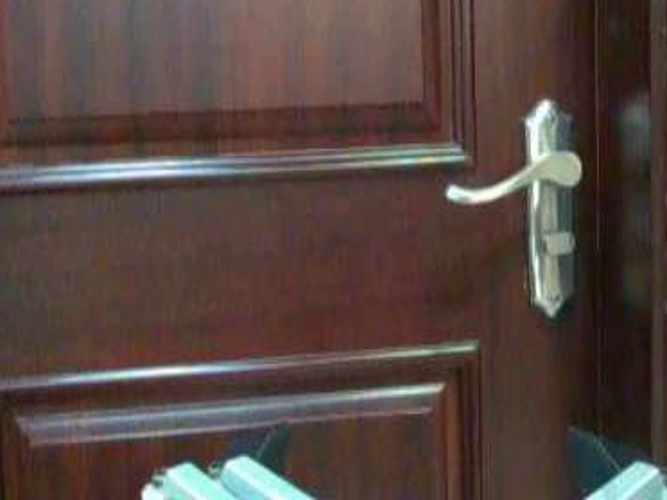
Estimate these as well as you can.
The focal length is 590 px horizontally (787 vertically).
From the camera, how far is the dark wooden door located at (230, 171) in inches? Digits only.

21.2

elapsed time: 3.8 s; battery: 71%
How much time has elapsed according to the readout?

The elapsed time is 3.8 seconds.

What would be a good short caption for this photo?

Robot gripper facing a panelled door

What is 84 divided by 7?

84 divided by 7 is 12.

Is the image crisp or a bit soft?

A bit soft and grainy

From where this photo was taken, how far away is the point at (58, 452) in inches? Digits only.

21.9

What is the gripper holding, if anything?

Nothing that can be seen

